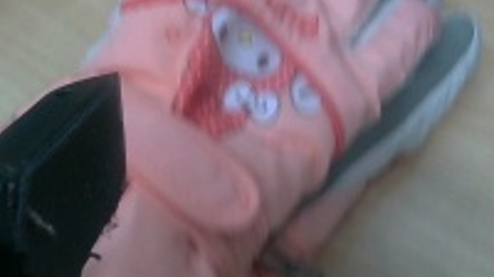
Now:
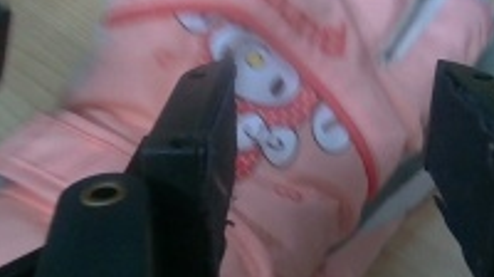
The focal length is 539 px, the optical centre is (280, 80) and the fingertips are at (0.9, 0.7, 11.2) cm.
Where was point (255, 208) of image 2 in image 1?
[246, 153]
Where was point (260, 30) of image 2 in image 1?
[250, 15]
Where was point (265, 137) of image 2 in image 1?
[253, 99]
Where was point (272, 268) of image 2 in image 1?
[260, 197]
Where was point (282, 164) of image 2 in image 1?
[266, 121]
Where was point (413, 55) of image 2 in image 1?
[375, 42]
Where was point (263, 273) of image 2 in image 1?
[252, 199]
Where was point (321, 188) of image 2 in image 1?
[297, 141]
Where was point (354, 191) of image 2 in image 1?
[324, 145]
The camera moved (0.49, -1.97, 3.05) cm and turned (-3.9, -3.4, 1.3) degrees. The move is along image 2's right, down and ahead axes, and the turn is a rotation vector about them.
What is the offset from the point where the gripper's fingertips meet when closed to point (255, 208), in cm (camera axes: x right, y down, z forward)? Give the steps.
Same point in image 1: (246, 153)
Lens distortion: small
With the camera's turn undone = (246, 153) rotated by (3.9, 3.4, -1.3) degrees = (279, 116)
Disparity in y = 116 - 208 = -92 px
Pixels from centre = 116 - 80 = 36 px
Depth = (focal length * move down - pixels from centre * move ahead) / disparity = (539 * (-1.97) - 36 * 3.05) / (-92) = (-1061.83 - 109.8) / (-92) = -1171.63 / (-92) = 12.7 cm
Right of the camera = (x - centre x) * depth / focal length = (255 - 280) * 12.7 / 539 = -0.6 cm
Down from the camera = (y - centre y) * depth / focal length = (208 - 80) * 12.7 / 539 = 3.0 cm
Offset = (right, down, depth) - fingertips = (-0.6, 3.0, 12.7) - (0.9, 0.7, 11.2) = (-1.5, 2.3, 1.5) cm
Between the fingers? no
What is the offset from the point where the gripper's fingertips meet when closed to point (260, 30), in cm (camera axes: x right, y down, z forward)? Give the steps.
Same point in image 1: (250, 15)
Lens distortion: small
With the camera's turn undone = (250, 15) rotated by (3.9, 3.4, -1.3) degrees = (280, -22)
Disparity in y = -22 - 30 = -52 px
Pixels from centre = -22 - 80 = -102 px
Depth = (focal length * move down - pixels from centre * move ahead) / disparity = (539 * (-1.97) - (-102) * 3.05) / (-52) = (-1061.83 - (-311.1)) / (-52) = -750.73 / (-52) = 14.4 cm
Right of the camera = (x - centre x) * depth / focal length = (260 - 280) * 14.4 / 539 = -0.5 cm
Down from the camera = (y - centre y) * depth / focal length = (30 - 80) * 14.4 / 539 = -1.3 cm
Offset = (right, down, depth) - fingertips = (-0.5, -1.3, 14.4) - (0.9, 0.7, 11.2) = (-1.4, -2.0, 3.2) cm
Between the fingers? no
